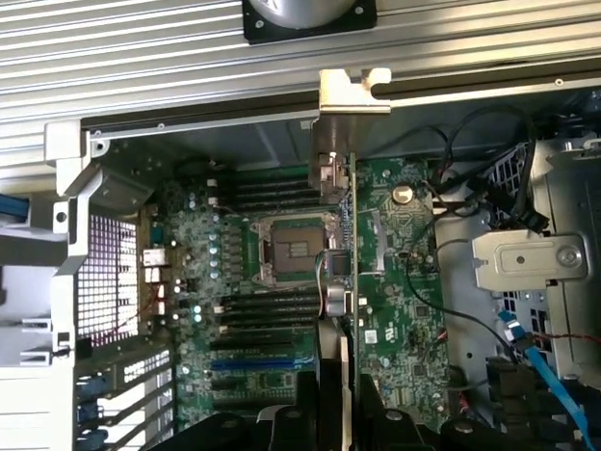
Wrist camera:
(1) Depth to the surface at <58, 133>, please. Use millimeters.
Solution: ~285 millimeters
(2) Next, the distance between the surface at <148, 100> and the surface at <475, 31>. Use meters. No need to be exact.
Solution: ~0.39 meters
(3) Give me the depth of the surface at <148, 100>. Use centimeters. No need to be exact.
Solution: ~47 centimeters
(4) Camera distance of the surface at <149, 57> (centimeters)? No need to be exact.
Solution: ~48 centimeters
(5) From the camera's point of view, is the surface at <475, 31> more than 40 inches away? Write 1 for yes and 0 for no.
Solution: 0
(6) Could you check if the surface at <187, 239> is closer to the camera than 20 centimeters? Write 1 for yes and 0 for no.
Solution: 0
